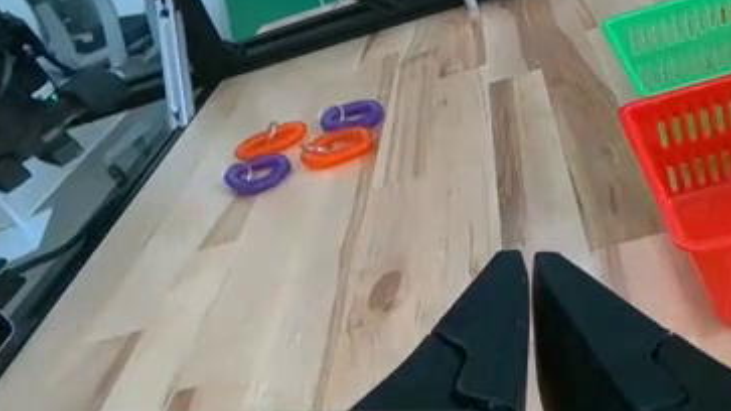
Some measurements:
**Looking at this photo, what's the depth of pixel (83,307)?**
473 mm.

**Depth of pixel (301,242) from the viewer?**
436 mm.

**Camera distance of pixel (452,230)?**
381 mm.

